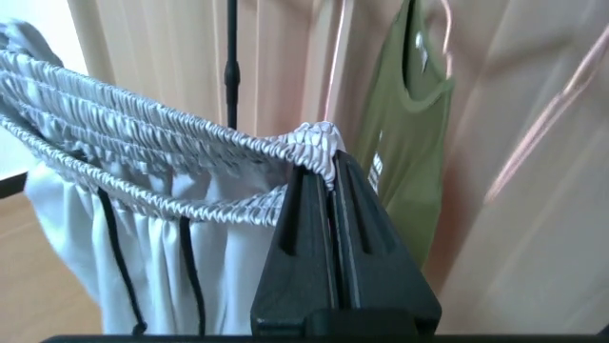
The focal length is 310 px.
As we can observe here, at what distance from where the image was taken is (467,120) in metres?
0.58

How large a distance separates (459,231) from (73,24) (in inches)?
52.93

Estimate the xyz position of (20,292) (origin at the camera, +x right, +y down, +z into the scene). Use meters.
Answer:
(-0.984, 0.411, 1.072)

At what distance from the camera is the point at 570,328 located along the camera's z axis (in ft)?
2.21

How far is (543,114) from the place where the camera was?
0.52 m

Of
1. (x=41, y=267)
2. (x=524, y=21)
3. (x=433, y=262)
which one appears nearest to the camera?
(x=524, y=21)

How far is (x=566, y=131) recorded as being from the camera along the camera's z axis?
20.23 inches

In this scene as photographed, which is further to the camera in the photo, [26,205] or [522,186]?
[26,205]

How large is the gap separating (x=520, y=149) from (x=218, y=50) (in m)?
0.71

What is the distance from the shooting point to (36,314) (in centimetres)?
101.0

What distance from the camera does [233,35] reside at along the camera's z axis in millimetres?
752

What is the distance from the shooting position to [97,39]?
102.4cm

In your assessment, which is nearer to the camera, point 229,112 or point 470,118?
point 470,118

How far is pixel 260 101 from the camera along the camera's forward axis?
0.82 meters

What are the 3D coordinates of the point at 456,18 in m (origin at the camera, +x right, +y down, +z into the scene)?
(0.253, -0.257, 0.511)

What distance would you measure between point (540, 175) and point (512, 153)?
6.3 cm

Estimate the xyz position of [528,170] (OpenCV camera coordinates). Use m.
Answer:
(0.417, -0.007, 0.571)

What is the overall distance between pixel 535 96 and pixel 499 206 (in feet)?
0.75

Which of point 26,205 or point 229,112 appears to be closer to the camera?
point 229,112

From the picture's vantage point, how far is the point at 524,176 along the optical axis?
1.901ft

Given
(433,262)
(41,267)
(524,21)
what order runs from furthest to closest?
(41,267)
(433,262)
(524,21)

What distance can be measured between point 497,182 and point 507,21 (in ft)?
0.96

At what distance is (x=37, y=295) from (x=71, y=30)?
92.3cm
